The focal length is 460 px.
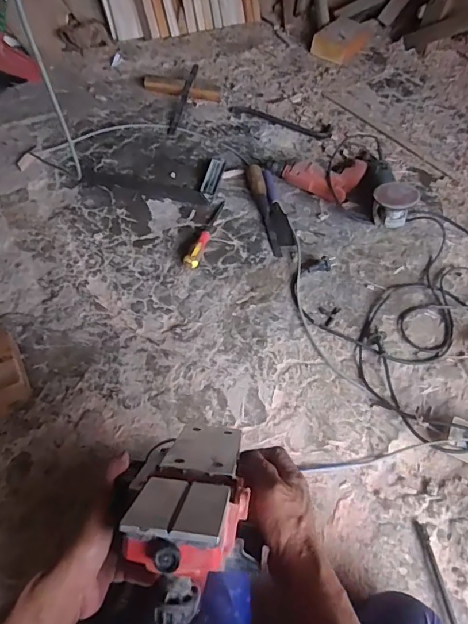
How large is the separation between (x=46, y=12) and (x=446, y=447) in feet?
5.816

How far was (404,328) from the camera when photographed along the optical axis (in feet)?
3.100

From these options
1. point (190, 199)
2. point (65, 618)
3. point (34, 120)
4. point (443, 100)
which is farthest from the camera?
point (443, 100)

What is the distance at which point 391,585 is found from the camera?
0.685 m

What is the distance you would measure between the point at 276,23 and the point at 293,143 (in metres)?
0.729

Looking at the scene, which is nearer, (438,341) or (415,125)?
(438,341)

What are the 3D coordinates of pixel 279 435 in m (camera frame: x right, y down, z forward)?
(0.078, 0.213, 0.795)

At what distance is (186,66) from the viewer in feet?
4.915

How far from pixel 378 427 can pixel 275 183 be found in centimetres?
65.2

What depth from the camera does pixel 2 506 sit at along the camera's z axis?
702mm

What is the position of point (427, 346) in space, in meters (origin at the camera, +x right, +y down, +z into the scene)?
(0.387, 0.070, 0.925)

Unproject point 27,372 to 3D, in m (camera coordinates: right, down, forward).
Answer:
(-0.364, 0.107, 0.817)

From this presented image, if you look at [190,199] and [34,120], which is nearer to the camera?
[190,199]

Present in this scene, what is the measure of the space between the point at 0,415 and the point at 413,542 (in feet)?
2.298

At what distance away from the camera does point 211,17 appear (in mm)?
1623

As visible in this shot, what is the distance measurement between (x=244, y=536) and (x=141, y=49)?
160.0 cm

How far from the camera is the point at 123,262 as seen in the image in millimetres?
1014

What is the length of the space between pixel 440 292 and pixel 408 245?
14.9 cm

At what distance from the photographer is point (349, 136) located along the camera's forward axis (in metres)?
1.322

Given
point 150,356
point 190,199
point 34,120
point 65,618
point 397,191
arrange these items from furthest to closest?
1. point 34,120
2. point 190,199
3. point 397,191
4. point 150,356
5. point 65,618

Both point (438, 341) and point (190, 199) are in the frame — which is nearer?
point (438, 341)

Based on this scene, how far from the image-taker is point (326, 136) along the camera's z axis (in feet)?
4.335

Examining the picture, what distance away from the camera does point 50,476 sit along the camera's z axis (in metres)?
0.735
